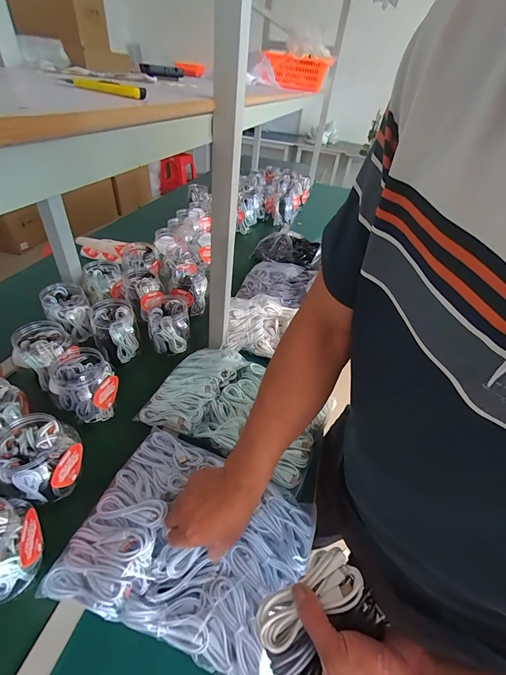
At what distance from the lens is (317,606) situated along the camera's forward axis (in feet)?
1.007

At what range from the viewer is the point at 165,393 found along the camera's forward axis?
25.62 inches

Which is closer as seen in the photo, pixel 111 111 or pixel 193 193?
pixel 111 111

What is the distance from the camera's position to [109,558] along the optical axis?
1.378ft

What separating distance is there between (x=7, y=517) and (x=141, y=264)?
2.305 feet

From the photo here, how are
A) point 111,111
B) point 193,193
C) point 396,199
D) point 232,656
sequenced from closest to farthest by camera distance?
1. point 396,199
2. point 111,111
3. point 232,656
4. point 193,193

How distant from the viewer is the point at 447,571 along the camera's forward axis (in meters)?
0.254

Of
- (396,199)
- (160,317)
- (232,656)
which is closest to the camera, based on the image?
(396,199)

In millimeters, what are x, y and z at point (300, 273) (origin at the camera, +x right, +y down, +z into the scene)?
(168, -227, 1078)

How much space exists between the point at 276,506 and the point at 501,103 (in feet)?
1.757

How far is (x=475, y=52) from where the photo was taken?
0.563ft

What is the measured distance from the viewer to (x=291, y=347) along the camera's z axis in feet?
1.219

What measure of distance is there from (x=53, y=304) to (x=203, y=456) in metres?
0.504

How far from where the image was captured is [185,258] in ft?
3.177

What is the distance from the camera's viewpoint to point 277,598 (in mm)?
326

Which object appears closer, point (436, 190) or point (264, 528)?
point (436, 190)

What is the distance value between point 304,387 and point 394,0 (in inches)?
78.14

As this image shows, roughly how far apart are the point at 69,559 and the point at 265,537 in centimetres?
28.9

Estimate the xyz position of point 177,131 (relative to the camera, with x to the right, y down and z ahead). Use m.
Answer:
(-0.101, -0.276, 0.408)

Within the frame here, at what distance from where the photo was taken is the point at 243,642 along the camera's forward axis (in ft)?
1.272

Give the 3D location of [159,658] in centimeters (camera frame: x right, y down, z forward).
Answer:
(-12.7, 43.7, 41.3)

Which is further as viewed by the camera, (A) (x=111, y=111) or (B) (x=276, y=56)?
(B) (x=276, y=56)

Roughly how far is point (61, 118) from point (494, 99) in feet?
0.954
